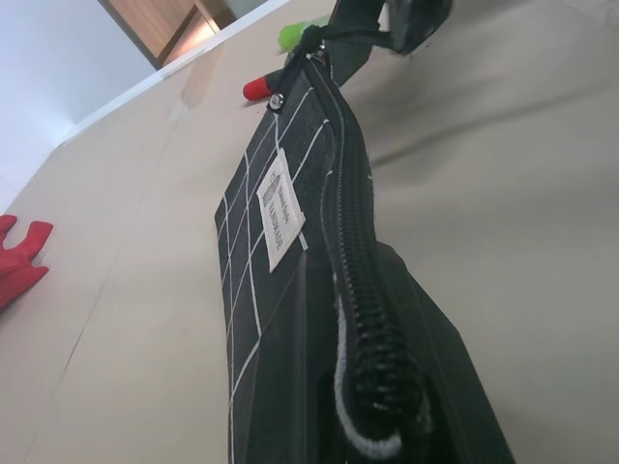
[request] Given pixel (159, 313) and pixel (257, 309), return the one farther from the camera.
[reply] pixel (159, 313)
[request] distance camera pixel (110, 248)
Use cm. Just the number.
[reply] 34
[request] Tell me if pixel (84, 237) is farther away than pixel (237, 181). True or false?
[reply] true
[request] What's the depth to pixel (280, 92)? Use cm. Just the number.
[reply] 18
[request] Need depth of pixel (337, 265) from the camera. Use cm. Just the number.
[reply] 7
